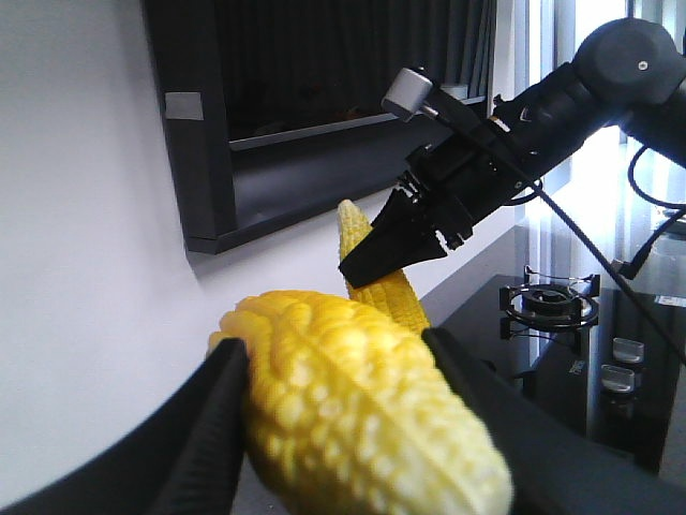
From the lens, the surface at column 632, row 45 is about 346 millimeters away.
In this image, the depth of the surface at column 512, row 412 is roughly 73 millimeters.
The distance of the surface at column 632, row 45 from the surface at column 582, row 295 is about 786 millimeters.
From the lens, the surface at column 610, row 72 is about 349 millimeters away.
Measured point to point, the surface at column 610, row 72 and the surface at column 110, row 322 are 536 millimeters apart.
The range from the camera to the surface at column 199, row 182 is 611 millimeters.
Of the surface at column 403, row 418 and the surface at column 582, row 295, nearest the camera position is the surface at column 403, row 418.
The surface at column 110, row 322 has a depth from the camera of 596 millimeters.
